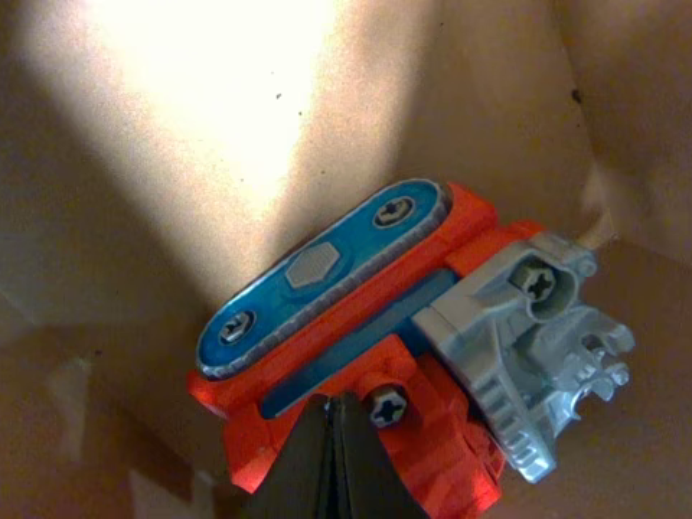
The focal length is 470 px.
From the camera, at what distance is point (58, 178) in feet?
0.384

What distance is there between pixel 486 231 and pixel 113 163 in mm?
97

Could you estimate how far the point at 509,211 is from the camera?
0.167 meters

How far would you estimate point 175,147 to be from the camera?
0.124 metres

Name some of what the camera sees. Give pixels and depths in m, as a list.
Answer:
- orange-red toy [348,339]: 0.112 m

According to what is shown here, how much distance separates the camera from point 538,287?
0.102 m

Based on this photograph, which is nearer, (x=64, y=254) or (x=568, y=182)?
(x=64, y=254)

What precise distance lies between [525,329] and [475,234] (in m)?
0.026

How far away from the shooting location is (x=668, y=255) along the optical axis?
0.543 ft

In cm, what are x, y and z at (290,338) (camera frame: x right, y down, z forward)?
(-1.4, 2.0, 11.7)

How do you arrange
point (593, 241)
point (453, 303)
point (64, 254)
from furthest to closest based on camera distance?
1. point (593, 241)
2. point (64, 254)
3. point (453, 303)

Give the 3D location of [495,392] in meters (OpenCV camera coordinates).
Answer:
(0.030, 0.027, 0.095)

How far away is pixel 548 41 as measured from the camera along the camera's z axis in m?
0.148

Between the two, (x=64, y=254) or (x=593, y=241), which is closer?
(x=64, y=254)

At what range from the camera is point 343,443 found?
0.241ft

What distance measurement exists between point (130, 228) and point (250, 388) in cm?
5.6

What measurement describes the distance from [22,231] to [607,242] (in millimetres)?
199

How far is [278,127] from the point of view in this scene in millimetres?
131
